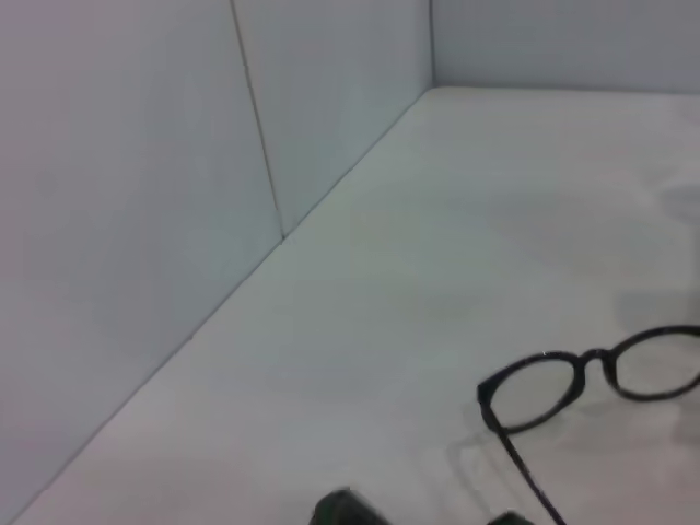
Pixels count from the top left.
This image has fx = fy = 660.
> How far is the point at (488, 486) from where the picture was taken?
35.9 centimeters
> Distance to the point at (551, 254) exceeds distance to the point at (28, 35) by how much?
19.3 centimeters
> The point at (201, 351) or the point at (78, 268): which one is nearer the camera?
the point at (78, 268)
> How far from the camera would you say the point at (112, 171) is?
39.6 centimeters
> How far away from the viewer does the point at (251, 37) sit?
49.8 centimeters
